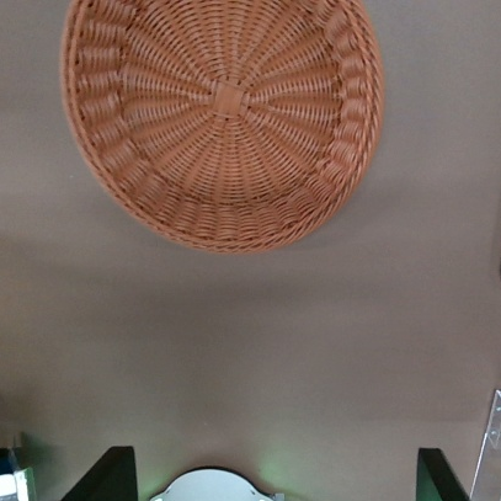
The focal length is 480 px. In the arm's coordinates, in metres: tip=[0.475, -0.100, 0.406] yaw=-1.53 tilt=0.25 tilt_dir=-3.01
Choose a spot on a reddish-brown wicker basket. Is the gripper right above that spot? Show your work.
Reddish-brown wicker basket: pixel (223, 116)
Where the gripper would land: (293, 210)
Offset right in the picture ~ -0.068 m
Offset up in the picture ~ 0.093 m
Picture right, in the arm's axes = (cos(yaw), sin(yaw)) = (cos(-1.53), sin(-1.53)) = (0.041, -0.999)
Picture up, in the arm's axes = (-sin(yaw), cos(yaw)) = (0.999, 0.041)
Move = offset right * picture right + offset up * picture up = -0.068 * (0.041, -0.999) + 0.093 * (0.999, 0.041) = (0.090, 0.072) m
Target = tip + move = (0.475, -0.100) + (0.090, 0.072) = (0.565, -0.028) m
Length of the move = sqrt(0.090**2 + 0.072**2) = 0.115 m
Lined up (within 0.02 m)? 0.115 >= 0.02, so no
